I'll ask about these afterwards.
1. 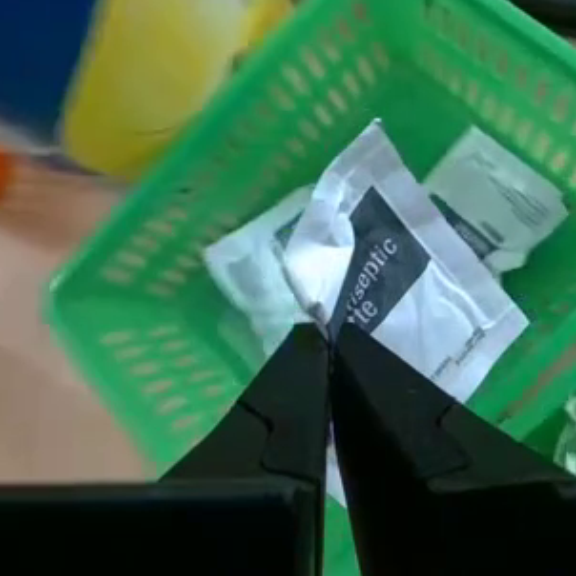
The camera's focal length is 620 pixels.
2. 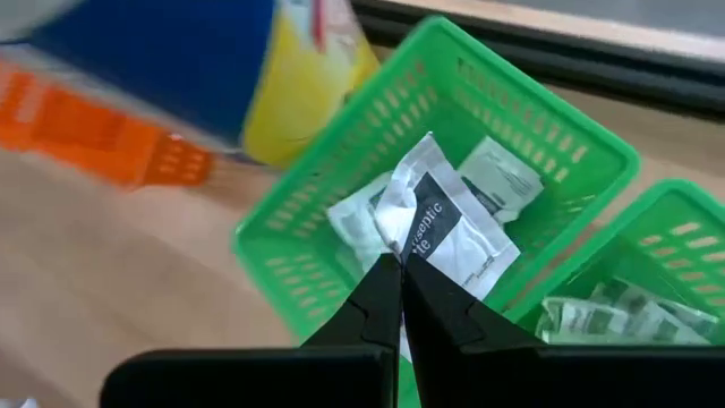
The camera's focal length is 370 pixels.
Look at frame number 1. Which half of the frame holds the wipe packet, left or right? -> Right
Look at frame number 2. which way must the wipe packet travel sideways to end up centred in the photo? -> Left
